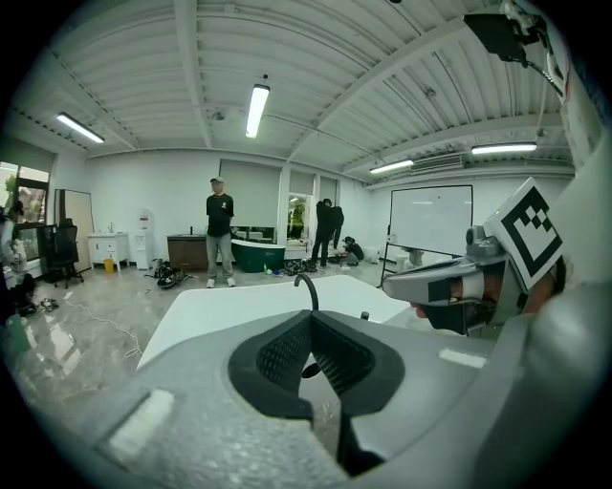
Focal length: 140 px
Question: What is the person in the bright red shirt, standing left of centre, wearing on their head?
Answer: The person standing left of centre is wearing a cap, but their shirt is black, not bright red.

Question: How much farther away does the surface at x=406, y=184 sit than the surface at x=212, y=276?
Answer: 1.67 meters

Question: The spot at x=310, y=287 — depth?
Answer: 0.50 meters

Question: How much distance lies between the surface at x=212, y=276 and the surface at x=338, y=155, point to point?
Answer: 3.71 meters

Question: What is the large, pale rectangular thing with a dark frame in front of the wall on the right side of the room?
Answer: It is a whiteboard.

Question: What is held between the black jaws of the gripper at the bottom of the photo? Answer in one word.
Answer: Nothing

